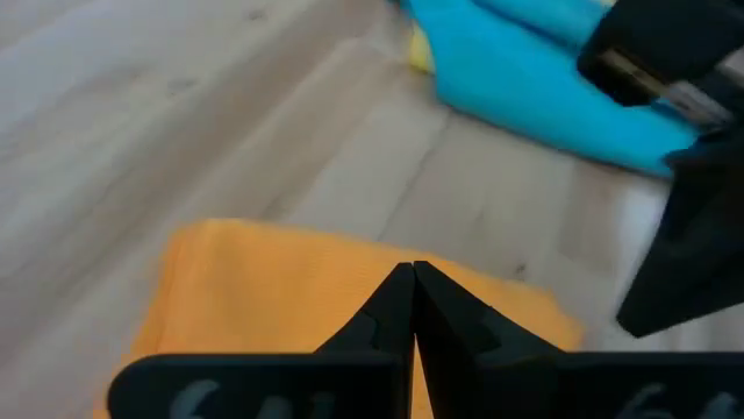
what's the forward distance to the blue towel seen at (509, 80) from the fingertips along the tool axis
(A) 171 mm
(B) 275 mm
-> A
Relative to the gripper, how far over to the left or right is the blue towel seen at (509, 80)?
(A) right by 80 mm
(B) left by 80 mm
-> A
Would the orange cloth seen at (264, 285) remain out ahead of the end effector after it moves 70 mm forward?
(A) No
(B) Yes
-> A
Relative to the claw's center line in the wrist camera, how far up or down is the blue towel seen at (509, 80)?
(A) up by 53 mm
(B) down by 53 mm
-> A
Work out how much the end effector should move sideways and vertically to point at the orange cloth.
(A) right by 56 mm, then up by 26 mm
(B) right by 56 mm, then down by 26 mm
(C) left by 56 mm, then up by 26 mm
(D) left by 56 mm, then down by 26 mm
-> D
